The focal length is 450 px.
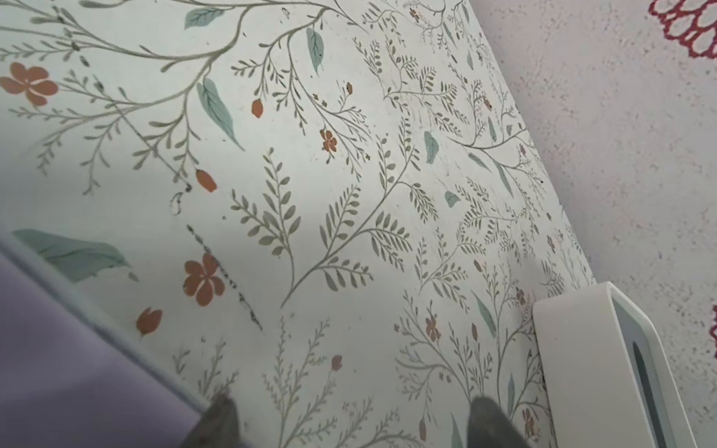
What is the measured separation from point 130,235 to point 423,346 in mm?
159

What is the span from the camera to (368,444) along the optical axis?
0.203m

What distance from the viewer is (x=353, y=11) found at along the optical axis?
1.057ft

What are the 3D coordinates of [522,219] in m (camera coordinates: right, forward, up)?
(0.152, 0.423, 0.005)

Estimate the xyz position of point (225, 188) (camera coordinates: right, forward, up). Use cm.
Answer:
(-5.4, 18.5, 1.4)

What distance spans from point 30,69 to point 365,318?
16.2 cm

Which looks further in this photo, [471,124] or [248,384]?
[471,124]

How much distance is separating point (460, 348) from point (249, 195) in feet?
0.519

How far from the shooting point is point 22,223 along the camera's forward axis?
0.130 m

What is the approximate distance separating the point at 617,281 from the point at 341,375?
0.469 m

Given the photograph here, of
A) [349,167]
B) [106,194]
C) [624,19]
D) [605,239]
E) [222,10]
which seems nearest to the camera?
[106,194]

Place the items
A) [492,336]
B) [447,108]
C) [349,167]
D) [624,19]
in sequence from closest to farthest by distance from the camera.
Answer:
[349,167] → [492,336] → [447,108] → [624,19]

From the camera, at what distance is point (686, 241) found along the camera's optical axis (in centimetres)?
50.0

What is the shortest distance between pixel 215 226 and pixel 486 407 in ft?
0.396

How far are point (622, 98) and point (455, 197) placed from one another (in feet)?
1.027

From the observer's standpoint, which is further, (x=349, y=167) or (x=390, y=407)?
(x=349, y=167)

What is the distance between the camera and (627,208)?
1.734 ft

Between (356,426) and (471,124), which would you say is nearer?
(356,426)

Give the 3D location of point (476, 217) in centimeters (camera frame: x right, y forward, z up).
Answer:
(9.1, 35.6, 0.7)

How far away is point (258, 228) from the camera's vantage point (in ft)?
0.632

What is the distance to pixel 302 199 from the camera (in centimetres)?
21.8

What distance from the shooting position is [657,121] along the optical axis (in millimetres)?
495

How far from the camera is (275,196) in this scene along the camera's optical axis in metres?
0.205
